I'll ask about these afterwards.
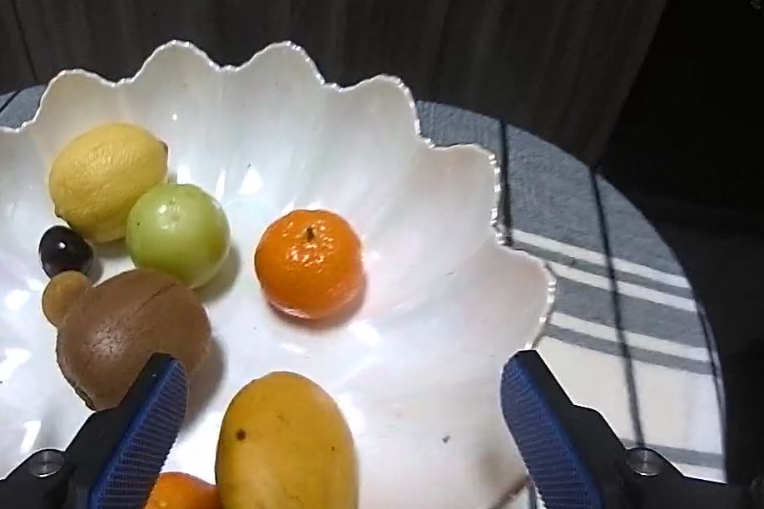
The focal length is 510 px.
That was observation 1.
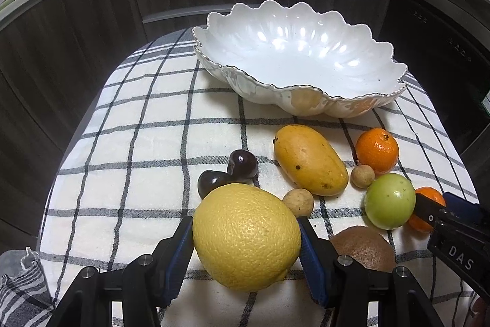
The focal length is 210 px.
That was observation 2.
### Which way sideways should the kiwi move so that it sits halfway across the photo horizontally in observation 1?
right

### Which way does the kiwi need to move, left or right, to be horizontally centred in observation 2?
left

